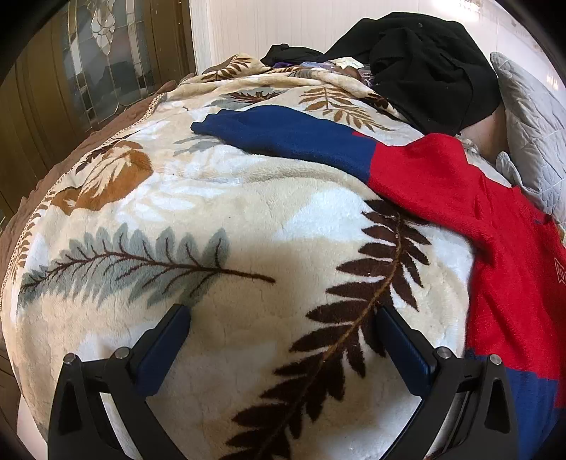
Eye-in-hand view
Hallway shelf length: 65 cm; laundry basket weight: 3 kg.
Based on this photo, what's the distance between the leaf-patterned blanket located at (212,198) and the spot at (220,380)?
12.4cm.
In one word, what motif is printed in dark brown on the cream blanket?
Leaves
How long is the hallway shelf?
65 cm
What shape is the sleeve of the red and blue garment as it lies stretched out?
It is a long, narrow strip that curves slightly.
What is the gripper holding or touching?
The gripper's fingertips are pressed against the cream blanket.
